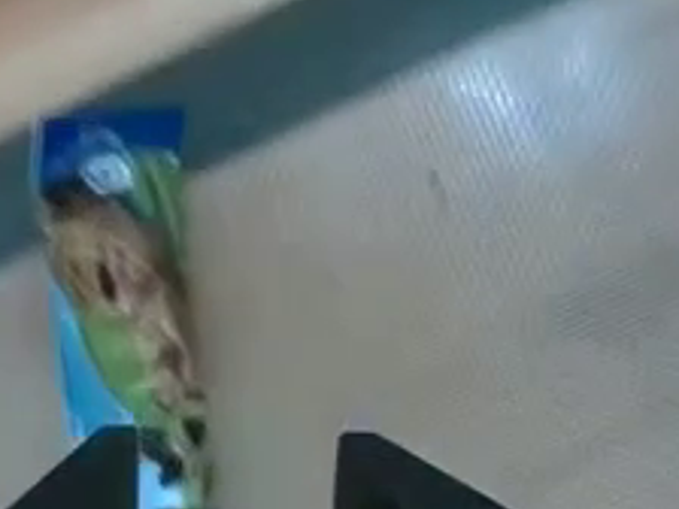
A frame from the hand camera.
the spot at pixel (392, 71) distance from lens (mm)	237
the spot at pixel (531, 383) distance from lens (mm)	247
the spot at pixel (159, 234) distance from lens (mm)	215
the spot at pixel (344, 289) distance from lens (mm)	239
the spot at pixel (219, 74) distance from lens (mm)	231
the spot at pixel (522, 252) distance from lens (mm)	245
